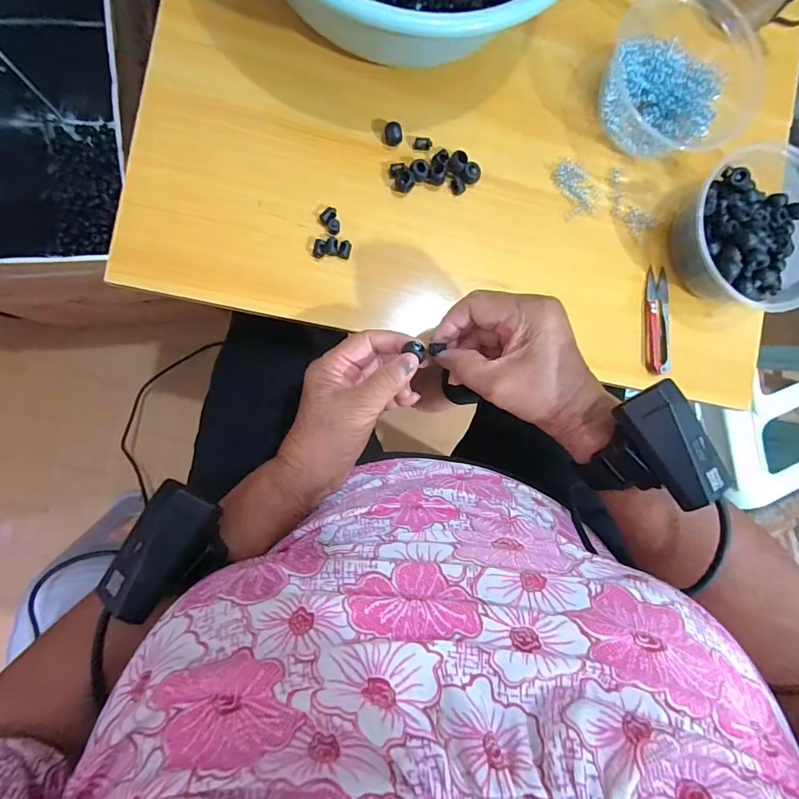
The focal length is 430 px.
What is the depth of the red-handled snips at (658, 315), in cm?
40.6
